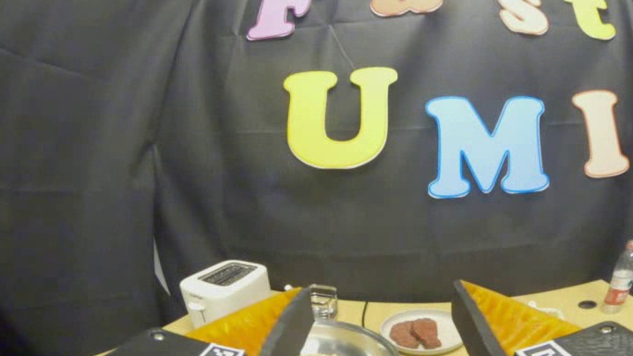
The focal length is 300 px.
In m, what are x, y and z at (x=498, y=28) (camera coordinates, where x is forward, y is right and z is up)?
(0.731, 0.593, 0.570)

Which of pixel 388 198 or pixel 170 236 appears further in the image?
pixel 170 236

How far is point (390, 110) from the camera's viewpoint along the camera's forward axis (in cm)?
83.4

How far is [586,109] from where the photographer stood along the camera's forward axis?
62.5cm

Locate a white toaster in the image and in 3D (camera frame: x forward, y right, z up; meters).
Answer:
(225, 287), at (0.593, -0.211, -0.272)

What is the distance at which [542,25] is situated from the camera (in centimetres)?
67.9

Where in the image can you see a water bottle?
(621, 277)

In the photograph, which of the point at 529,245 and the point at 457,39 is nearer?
the point at 529,245

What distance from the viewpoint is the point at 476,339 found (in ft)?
0.29

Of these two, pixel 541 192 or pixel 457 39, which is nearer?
pixel 541 192

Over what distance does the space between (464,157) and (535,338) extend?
0.80 metres

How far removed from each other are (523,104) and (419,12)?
0.50 metres

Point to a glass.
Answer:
[322, 300]

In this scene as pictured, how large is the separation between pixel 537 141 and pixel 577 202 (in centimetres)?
26.4

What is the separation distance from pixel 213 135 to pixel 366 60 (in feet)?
1.94

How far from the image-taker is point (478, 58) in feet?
2.48

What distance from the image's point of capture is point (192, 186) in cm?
98.9

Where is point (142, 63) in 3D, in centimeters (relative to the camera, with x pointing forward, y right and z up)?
(91.4, -69.8, 44.9)

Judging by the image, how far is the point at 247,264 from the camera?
0.75 m

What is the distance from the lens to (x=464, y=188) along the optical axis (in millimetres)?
772
